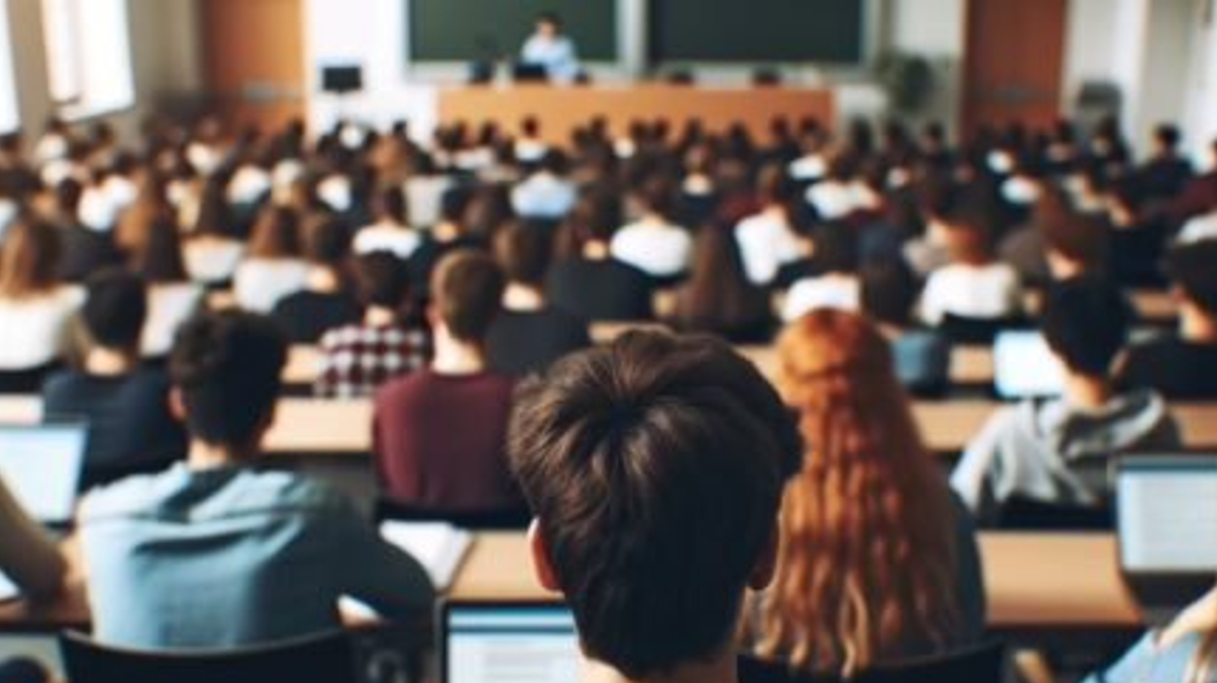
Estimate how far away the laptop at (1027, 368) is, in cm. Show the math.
Opposite edges: (1026, 328), (1026, 399)
True span ≈ 23.2 cm
Apparent span = 399 - 328 = 71 px
Focal length ≈ 1420 px
Depth = focal length · true span / apparent span = 1420 · 23.2 / 71 = 464.0 cm
